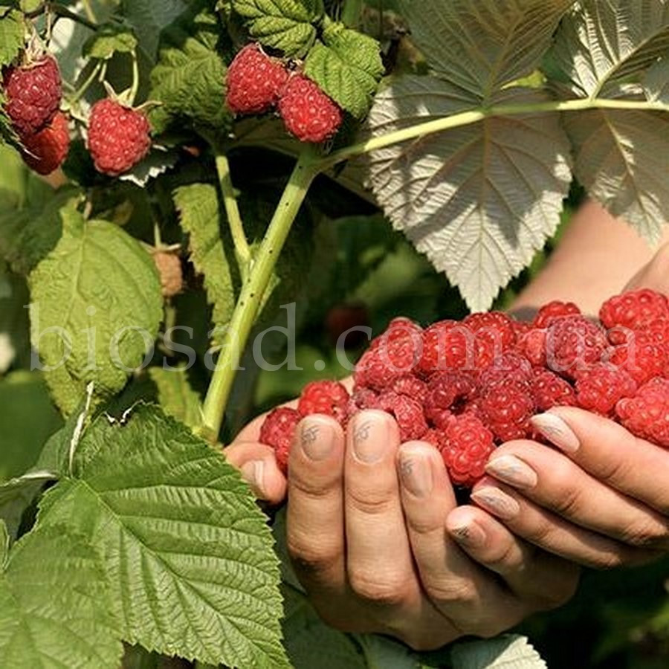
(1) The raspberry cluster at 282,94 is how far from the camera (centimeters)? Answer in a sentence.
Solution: Measured from the camera, the raspberry cluster at 282,94 is 72.8cm away.
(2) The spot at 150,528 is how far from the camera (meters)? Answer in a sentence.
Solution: In this image, the depth of the spot at 150,528 is roughly 0.698m.
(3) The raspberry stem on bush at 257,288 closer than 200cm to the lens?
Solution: Yes.
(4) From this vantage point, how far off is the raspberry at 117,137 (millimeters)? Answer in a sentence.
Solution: Relative to the camera, the raspberry at 117,137 sits at a depth of 755mm.
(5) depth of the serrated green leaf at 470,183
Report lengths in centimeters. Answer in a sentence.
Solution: From where the picture was taken, the serrated green leaf at 470,183 is about 80.0cm away.
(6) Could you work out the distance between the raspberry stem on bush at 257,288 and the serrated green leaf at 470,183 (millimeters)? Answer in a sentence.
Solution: The vector from the raspberry stem on bush at 257,288 to the serrated green leaf at 470,183 has a length of 88mm.
